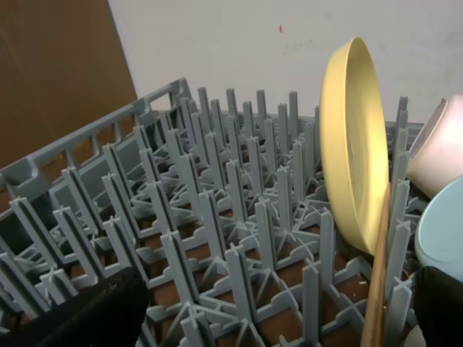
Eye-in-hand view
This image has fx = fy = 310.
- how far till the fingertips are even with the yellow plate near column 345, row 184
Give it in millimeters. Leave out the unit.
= 111
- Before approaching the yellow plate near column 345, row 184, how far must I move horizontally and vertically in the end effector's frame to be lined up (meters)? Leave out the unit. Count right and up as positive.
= (+0.046, -0.025)
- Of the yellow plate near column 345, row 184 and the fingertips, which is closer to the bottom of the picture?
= the fingertips
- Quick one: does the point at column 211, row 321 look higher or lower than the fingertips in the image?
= lower
